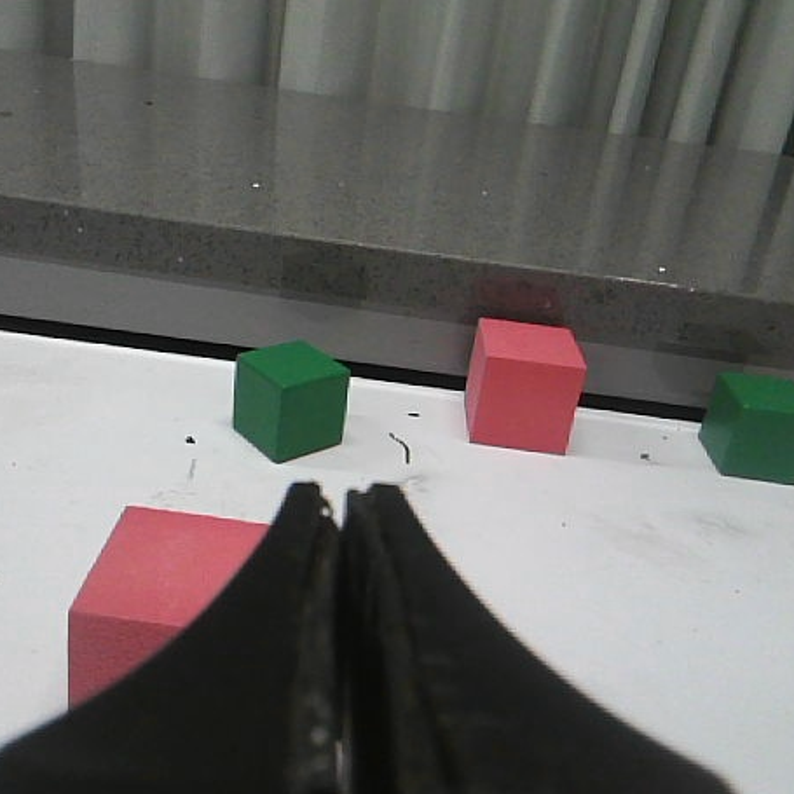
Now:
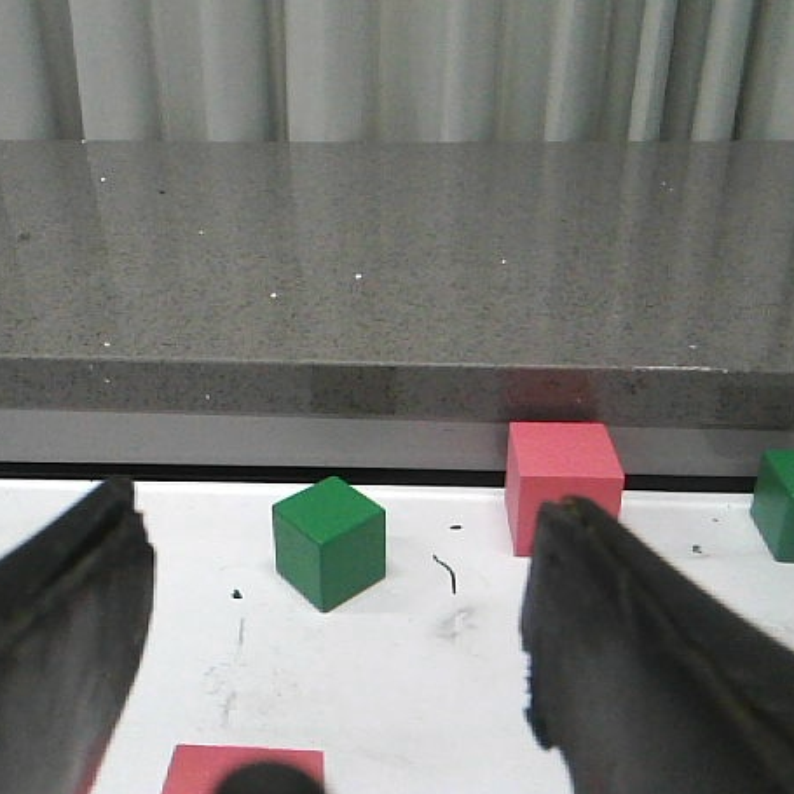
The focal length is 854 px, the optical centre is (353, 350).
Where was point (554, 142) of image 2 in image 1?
[538, 123]
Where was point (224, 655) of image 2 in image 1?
[172, 485]
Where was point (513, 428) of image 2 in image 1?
[482, 322]
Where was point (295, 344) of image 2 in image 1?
[275, 220]
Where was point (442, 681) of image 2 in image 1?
hidden
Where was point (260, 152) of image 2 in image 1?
[250, 91]
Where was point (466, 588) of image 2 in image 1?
[420, 461]
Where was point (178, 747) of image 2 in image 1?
[128, 508]
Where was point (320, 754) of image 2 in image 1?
hidden
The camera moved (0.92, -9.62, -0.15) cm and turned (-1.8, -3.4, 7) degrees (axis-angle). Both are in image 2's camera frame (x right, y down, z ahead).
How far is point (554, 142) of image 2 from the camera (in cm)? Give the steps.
Same point in image 1: (538, 123)
Lens distortion: small
Without the rotation = (538, 123) rotated by (1.8, 3.4, -7) degrees = (562, 66)
Shift in y = 66 - 142 = -76 px
Pixels from centre = 66 - 350 = -284 px
Depth = (focal length · move down - pixels from centre · move ahead) / shift = (854 · (-9.62) - (-284) · (-0.15)) / (-76) = (-8215.48 - 42.6) / (-76) = -8258.08 / (-76) = 108.7 cm
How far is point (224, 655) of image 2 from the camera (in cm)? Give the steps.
Same point in image 1: (172, 485)
Lens distortion: small
Without the rotation = (172, 485) rotated by (1.8, 3.4, -7) degrees = (241, 474)
Shift in y = 474 - 655 = -181 px
Pixels from centre = 474 - 350 = 124 px
Depth = (focal length · move down - pixels from centre · move ahead) / shift = (854 · (-9.62) - 124 · (-0.15)) / (-181) = (-8215.48 - (-18.6)) / (-181) = -8196.88 / (-181) = 45.3 cm
